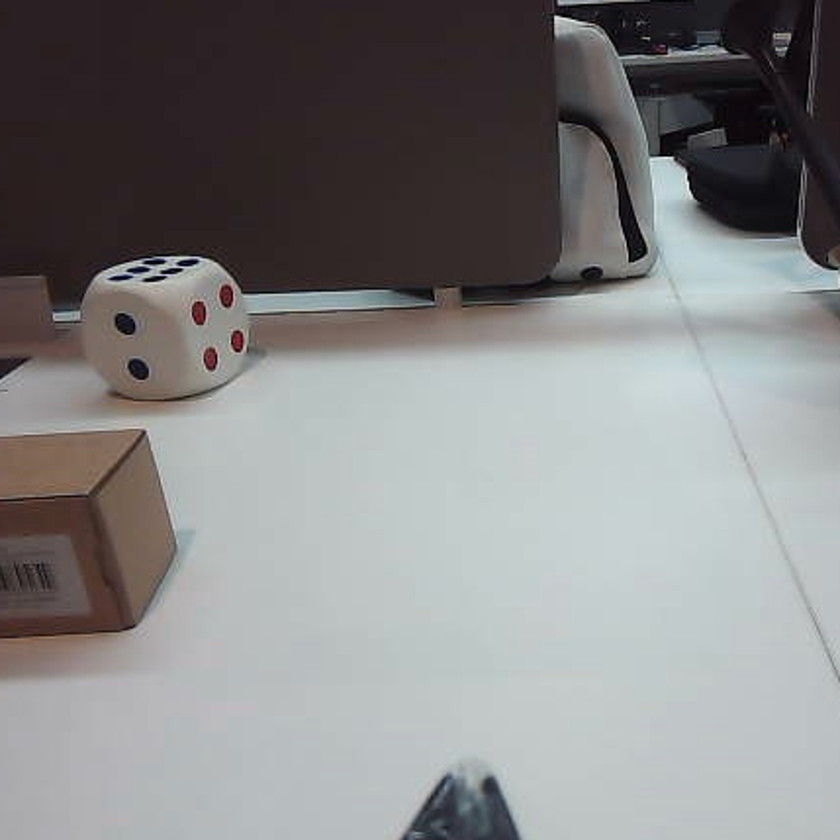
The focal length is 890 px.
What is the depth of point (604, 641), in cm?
36.7
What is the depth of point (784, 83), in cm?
67.6
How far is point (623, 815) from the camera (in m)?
0.289
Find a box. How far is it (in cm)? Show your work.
Pixel: (42, 531)
Endpoints: (36, 434), (47, 634)
Span in the image = sqrt((47 - 36)^2 + (634 - 434)^2) = 200 px
Actual span: about 9.0 cm
Depth = focal length * actual span / span in the image = 890 * 9.0 / 200 = 40.0 cm
